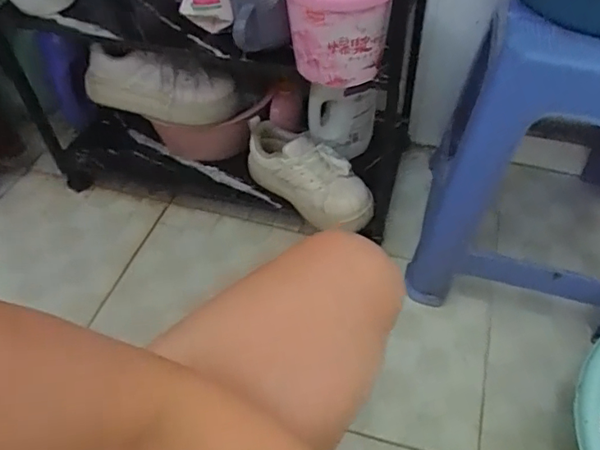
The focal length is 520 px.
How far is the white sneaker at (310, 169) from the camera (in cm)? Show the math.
Opposite edges: (249, 125), (371, 219)
Actual size parallel to the image plane ≈ 25.5 cm
Size in the image = √((371 − 249)² + (219 − 125)²) = 154 px
Depth = focal length × actual size / size in the image = 520 × 25.5 / 154 = 86.1 cm
